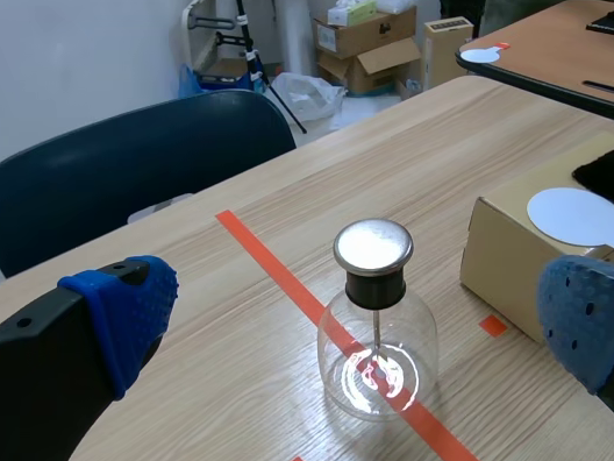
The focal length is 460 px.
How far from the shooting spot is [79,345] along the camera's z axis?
0.083 metres

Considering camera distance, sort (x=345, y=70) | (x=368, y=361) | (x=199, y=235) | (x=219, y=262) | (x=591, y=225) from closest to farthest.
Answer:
1. (x=368, y=361)
2. (x=591, y=225)
3. (x=219, y=262)
4. (x=199, y=235)
5. (x=345, y=70)

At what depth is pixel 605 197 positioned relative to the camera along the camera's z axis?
0.367m

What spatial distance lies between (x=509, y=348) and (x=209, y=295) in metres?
0.294

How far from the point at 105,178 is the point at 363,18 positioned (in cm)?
182.8

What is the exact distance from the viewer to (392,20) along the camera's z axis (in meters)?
2.174

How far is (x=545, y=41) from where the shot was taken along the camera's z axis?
2.906 ft

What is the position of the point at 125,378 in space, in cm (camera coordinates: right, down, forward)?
(-3.8, 3.1, 9.5)

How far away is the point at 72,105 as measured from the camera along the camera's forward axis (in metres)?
1.280

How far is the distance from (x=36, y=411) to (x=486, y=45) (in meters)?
0.991

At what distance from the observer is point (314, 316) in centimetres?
43.9

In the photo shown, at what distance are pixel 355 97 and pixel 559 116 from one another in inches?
67.73

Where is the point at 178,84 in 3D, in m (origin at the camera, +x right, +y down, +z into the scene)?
(-0.536, -0.609, 1.960)

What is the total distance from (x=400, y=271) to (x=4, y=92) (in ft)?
3.666

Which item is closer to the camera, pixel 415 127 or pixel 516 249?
pixel 516 249

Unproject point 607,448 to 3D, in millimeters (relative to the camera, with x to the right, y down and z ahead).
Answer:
(219, 159, 314)

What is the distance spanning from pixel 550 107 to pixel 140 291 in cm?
75.2

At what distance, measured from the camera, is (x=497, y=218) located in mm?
375

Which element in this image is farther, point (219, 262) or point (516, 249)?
point (219, 262)

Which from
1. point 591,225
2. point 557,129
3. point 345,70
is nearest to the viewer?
point 591,225

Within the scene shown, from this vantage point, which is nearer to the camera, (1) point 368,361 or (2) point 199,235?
(1) point 368,361

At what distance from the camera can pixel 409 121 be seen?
0.707 meters

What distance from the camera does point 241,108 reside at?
2.248ft
